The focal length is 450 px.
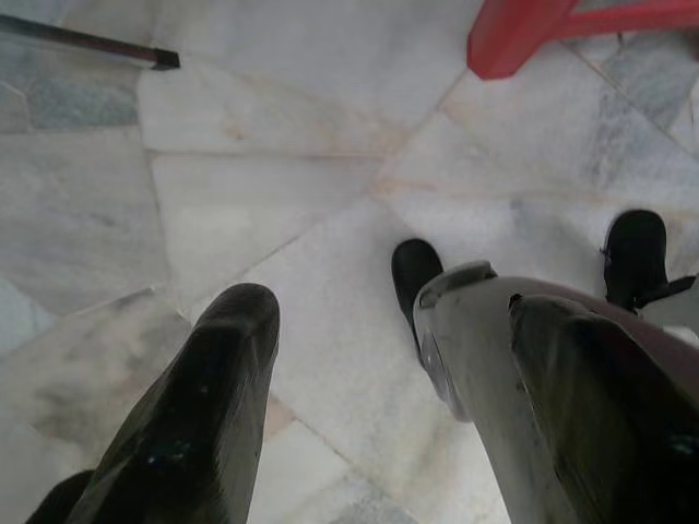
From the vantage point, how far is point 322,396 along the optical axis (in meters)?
0.660

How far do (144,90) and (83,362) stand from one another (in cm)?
42.6

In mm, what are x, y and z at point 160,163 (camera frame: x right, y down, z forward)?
(-285, -144, 650)

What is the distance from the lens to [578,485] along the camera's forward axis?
0.075 metres

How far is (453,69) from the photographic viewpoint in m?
0.614

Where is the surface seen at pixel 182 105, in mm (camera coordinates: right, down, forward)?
(-248, -226, 640)

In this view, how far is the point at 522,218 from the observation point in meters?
0.628

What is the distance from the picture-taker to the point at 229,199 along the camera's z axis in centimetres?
64.8

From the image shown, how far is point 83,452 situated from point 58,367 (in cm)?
14.2

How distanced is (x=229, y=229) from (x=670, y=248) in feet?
2.059

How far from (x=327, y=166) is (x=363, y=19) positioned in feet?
0.683

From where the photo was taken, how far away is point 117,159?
65.3 centimetres

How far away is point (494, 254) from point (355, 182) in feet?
0.733

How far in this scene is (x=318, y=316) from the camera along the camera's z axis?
2.138ft

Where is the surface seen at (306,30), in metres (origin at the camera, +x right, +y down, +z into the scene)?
(-0.067, -0.324, 0.619)

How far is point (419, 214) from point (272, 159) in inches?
8.89

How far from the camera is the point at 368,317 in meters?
0.647

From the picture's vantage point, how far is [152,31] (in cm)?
63.4
